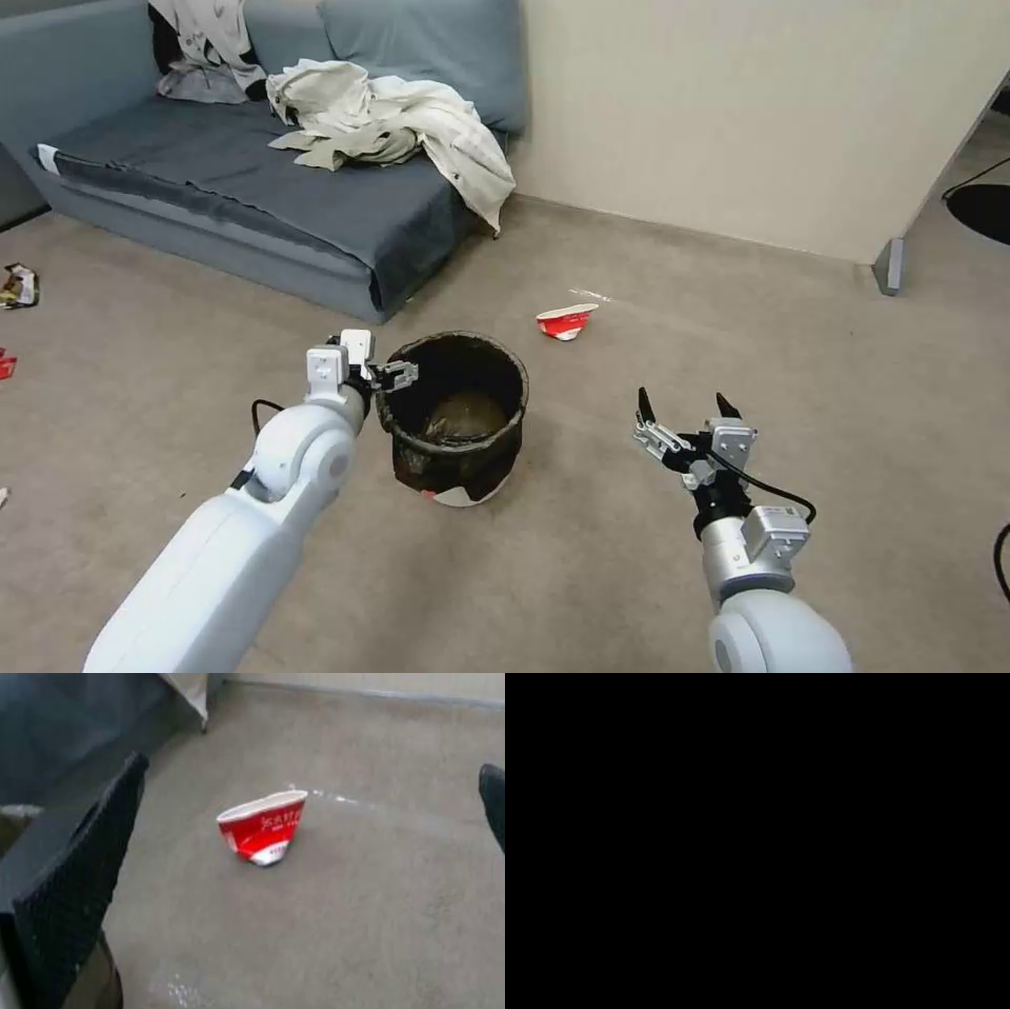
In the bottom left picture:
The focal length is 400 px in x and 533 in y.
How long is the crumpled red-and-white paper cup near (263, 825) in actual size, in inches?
I'd put the crumpled red-and-white paper cup near (263, 825) at 5.2 inches.

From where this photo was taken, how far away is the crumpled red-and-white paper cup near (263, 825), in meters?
0.685 meters or so.

